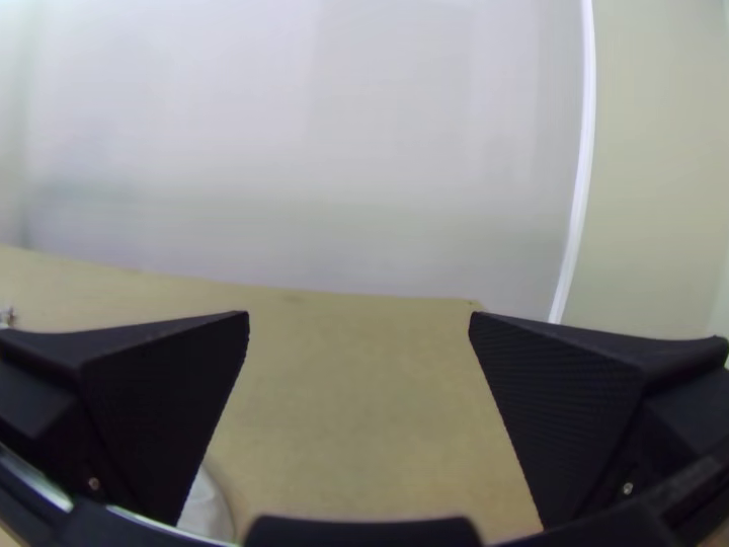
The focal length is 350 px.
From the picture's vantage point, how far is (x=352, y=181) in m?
0.599

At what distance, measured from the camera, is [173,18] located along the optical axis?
46.2 centimetres

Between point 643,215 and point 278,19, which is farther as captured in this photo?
point 643,215

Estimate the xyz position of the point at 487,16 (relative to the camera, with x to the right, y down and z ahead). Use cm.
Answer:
(24.3, -49.0, 50.8)

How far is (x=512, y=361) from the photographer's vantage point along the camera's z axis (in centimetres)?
8.0

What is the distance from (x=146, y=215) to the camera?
1.914 ft

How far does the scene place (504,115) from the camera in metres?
0.579

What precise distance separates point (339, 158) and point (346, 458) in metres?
0.486

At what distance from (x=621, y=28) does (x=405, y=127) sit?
564 mm

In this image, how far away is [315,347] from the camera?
39.5 centimetres

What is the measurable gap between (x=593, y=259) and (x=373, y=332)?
21.59 inches

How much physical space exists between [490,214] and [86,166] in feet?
2.794

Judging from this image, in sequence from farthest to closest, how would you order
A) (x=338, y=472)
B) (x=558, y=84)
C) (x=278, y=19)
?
(x=558, y=84) > (x=278, y=19) > (x=338, y=472)

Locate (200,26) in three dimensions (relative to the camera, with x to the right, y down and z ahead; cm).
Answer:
(-31.3, -45.2, 47.7)

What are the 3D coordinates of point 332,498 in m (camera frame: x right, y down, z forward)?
(-0.021, 0.154, 0.200)

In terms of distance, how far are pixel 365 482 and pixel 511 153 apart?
24.16 inches

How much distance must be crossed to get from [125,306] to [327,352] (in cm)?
29.4

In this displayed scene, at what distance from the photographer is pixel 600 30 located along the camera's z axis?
484mm

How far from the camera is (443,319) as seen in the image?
19.74 inches

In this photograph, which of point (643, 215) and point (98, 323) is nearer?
point (98, 323)

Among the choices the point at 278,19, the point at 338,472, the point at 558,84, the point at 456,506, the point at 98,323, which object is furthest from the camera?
the point at 558,84

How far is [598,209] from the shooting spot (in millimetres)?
619

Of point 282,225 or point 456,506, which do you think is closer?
point 456,506
